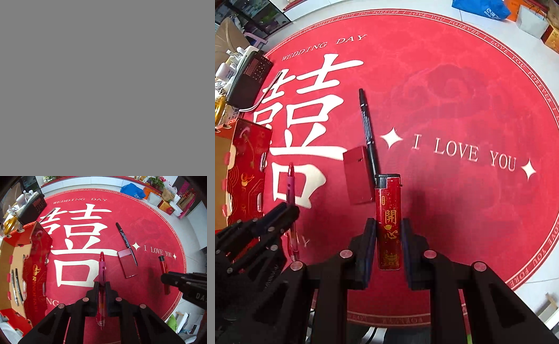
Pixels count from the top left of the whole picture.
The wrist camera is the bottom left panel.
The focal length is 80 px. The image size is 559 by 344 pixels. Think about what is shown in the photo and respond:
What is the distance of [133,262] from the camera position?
0.18 metres

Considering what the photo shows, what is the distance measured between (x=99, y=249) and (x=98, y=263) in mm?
37

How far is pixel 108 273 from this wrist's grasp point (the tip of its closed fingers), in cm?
6.0

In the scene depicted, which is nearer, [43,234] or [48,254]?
[43,234]

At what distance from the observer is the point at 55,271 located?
179 millimetres

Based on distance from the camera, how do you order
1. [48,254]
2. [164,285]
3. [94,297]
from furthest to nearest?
[48,254] > [164,285] > [94,297]

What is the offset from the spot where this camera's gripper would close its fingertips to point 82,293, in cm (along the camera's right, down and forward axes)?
(-4.5, 3.3, 4.2)

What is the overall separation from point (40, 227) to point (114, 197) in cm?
32.4

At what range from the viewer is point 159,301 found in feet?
0.58

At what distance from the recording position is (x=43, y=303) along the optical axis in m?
0.14

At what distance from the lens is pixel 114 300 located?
3.06 inches

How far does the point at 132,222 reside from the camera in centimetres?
22.9

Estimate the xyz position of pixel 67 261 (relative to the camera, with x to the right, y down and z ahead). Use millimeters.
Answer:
(-86, -6, 187)

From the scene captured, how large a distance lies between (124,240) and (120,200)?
220 mm

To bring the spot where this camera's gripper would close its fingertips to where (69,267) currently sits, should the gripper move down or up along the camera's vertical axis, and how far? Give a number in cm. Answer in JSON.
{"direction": "up", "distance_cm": 2.5}

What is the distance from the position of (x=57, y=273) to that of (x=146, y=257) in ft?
0.81

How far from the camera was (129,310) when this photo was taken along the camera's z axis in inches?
2.41

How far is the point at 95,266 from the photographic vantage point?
0.19 metres

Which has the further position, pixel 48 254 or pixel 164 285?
pixel 48 254

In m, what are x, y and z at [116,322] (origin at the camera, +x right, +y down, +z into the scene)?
(0.037, 0.148, 0.160)

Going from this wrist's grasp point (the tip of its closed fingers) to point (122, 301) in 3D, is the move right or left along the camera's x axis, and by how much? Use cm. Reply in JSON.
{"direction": "right", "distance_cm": 2.2}

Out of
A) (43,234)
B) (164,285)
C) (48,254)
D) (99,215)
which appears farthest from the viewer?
(99,215)

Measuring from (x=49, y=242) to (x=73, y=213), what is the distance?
13.3 cm

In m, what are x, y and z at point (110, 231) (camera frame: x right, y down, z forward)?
(0.026, -0.092, 0.212)

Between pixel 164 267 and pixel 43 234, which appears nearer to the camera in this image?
pixel 164 267

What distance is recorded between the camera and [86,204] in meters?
0.24

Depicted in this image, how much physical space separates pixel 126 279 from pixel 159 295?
0.13 m
